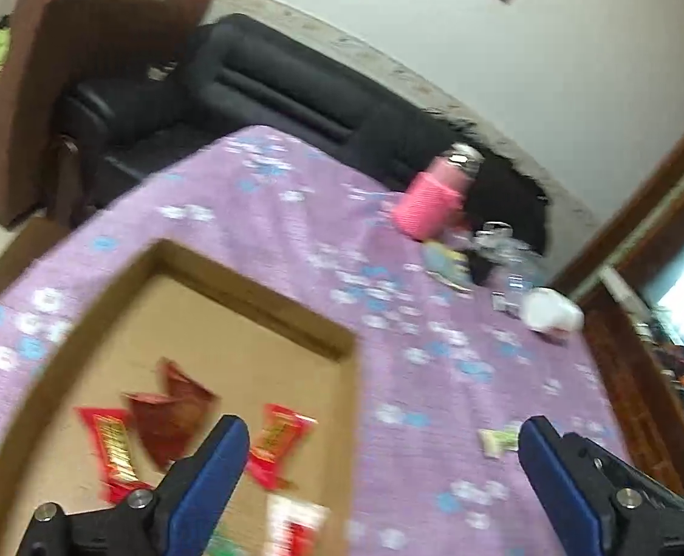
Estimate the distance from the camera to the spot at pixel (321, 455). Measure in millimeters.
Answer:
Somewhere near 269 mm.
Find a red candy packet and give the pixel. (Use NOT_FOUND if it's out of view.)
Answer:
(276, 442)
Give the pixel coordinates of a purple flowered tablecloth. (Use NOT_FOUND if it's out of view.)
Answer:
(425, 515)
is there a shallow cardboard tray here
True or false?
Answer:
true
Find a green packet and give the pixel. (Use NOT_FOUND if it's out of view.)
Answer:
(501, 442)
